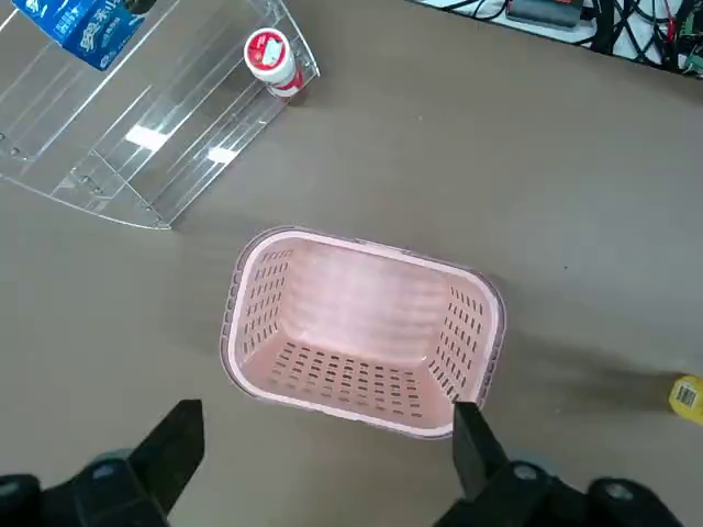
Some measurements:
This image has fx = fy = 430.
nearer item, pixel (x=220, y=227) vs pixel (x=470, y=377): pixel (x=470, y=377)
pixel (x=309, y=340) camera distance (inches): 25.1
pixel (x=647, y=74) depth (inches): 23.2
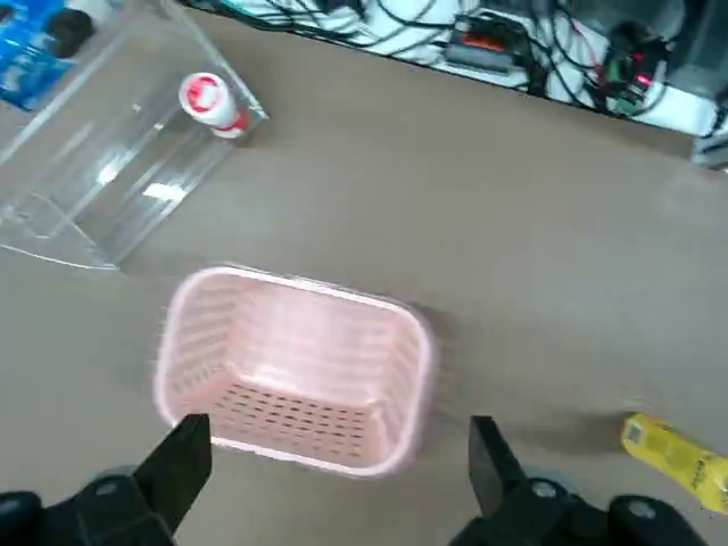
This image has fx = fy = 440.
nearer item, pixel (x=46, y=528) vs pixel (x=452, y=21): pixel (x=46, y=528)
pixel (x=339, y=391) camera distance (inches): 25.4
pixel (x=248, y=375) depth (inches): 25.4
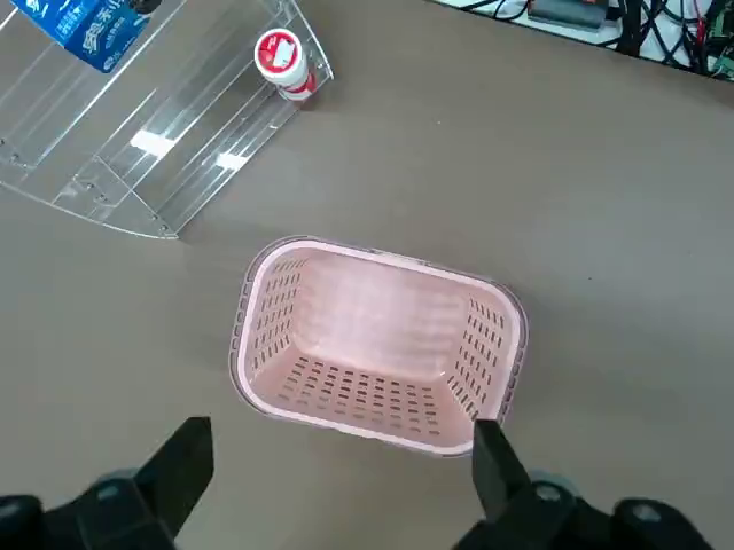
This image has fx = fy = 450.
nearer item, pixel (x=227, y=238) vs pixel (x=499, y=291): pixel (x=499, y=291)
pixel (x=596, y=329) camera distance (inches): 24.9
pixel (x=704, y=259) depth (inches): 24.3
